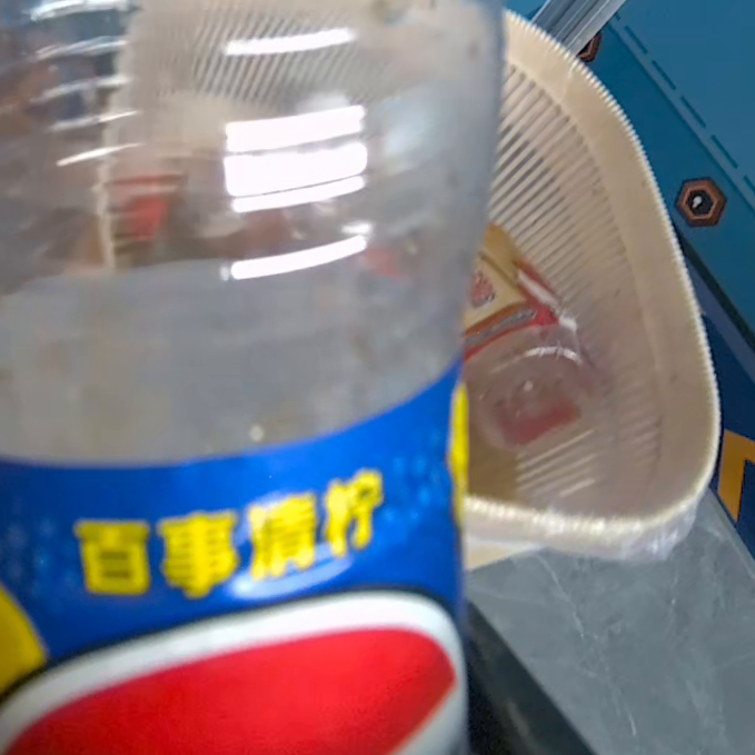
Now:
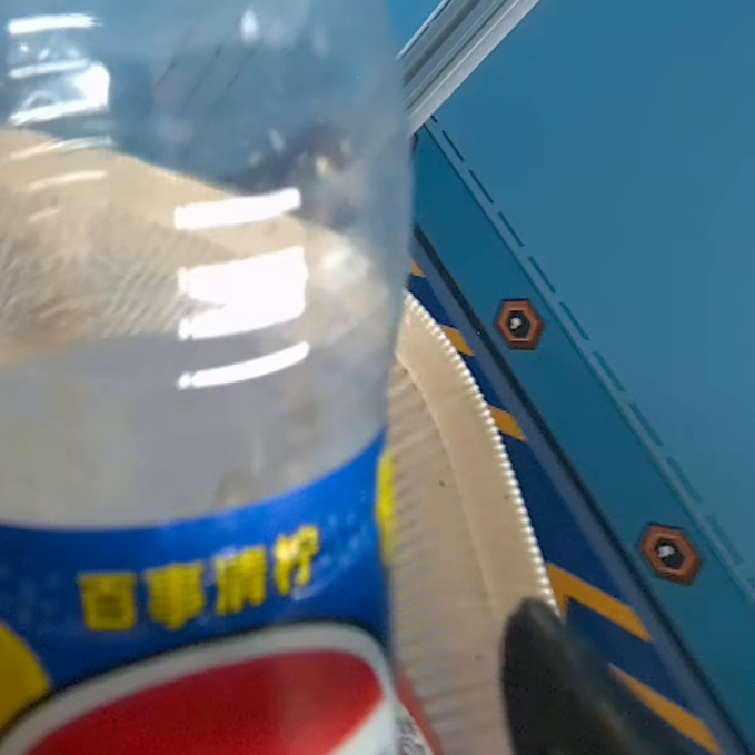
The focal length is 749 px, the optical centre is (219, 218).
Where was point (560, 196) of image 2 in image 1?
[744, 74]
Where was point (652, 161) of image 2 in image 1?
out of view
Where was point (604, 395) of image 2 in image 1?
out of view
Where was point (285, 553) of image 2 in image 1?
moved
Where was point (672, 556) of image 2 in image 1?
out of view
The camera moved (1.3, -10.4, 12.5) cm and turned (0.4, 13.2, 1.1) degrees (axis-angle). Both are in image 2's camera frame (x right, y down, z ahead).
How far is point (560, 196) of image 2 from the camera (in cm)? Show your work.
Same point in image 1: (744, 74)
Lens distortion: small, but non-square pixels can throw off triangulation
Estimated depth ≈ 62.3 cm
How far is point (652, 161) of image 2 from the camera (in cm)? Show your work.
Same point in image 1: out of view, so can't triangulate
Estimated depth ≈ 56.6 cm
